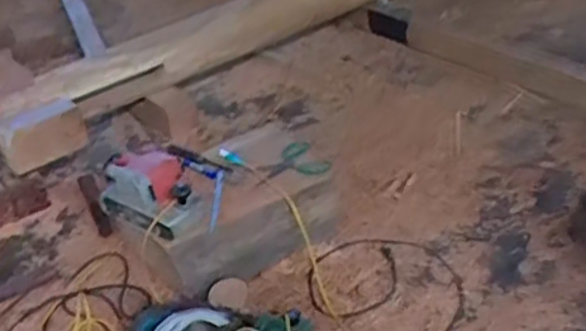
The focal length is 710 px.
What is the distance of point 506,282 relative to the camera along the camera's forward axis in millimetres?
1898

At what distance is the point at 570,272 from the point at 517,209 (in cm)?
29.0

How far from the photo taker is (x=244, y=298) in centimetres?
187.2

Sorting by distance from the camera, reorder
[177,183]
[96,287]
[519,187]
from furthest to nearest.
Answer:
1. [519,187]
2. [96,287]
3. [177,183]

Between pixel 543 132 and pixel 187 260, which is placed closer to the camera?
pixel 187 260

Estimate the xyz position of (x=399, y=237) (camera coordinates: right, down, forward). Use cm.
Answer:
(31.5, 21.4, 209.1)

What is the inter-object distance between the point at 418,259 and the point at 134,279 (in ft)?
2.632

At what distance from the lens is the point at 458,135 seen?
2.646 meters

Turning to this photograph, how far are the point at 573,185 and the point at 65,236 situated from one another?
1.650m

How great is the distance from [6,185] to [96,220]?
1.219 ft

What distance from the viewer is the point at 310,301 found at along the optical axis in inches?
74.97

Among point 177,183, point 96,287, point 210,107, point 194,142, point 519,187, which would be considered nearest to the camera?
point 177,183

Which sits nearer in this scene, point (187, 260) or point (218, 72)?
point (187, 260)

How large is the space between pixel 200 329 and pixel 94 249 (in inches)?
25.24

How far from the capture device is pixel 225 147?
2116mm

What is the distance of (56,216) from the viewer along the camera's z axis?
7.630ft

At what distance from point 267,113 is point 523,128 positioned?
3.173 ft

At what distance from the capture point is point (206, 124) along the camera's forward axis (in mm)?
2802

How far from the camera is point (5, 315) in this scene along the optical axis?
1.956 m

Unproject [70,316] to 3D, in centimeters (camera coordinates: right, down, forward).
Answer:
(-60.2, 40.8, 193.4)

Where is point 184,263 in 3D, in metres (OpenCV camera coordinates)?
(-0.286, 0.257, 1.875)

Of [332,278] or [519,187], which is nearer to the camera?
[332,278]

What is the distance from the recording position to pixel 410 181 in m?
2.316
